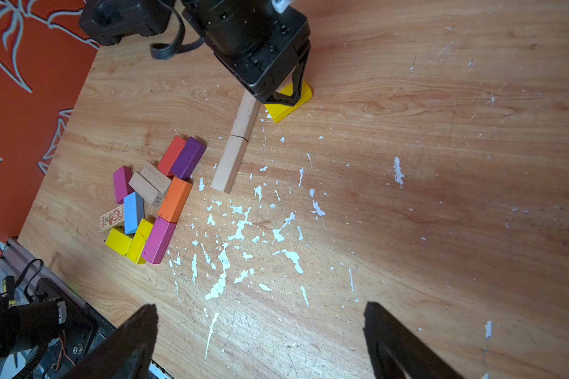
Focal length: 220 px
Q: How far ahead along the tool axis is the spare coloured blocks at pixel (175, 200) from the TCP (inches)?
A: The spare coloured blocks at pixel (175, 200) is 8.8 in ahead.
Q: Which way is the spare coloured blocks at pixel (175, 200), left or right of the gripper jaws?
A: I'd say left.
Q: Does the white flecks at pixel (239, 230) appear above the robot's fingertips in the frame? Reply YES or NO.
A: YES.
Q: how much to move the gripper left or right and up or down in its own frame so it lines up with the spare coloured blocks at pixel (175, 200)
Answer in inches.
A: The alignment correction needed for the spare coloured blocks at pixel (175, 200) in the gripper's frame is 5.2 in left and 2.8 in down.
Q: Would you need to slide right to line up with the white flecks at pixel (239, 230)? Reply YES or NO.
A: NO
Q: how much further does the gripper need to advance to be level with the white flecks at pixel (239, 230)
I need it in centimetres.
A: The white flecks at pixel (239, 230): 17.4 cm.
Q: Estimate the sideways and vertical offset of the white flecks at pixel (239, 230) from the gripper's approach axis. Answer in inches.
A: To line the gripper up with the white flecks at pixel (239, 230) in its own frame, it should move 1.2 in left and 3.3 in down.
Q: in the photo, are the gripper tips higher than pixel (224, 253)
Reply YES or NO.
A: NO.
